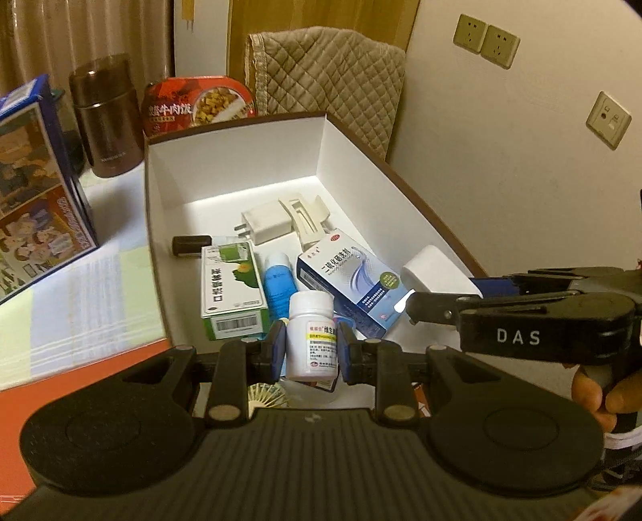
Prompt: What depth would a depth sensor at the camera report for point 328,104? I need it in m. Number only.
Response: 0.621

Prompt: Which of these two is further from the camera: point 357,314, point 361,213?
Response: point 361,213

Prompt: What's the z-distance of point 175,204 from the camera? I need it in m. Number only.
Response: 0.380

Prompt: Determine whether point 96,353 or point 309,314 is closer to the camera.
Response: point 309,314

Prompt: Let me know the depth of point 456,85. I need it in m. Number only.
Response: 0.607

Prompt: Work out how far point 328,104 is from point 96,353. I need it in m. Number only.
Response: 0.641

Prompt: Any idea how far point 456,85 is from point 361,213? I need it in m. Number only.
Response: 0.530

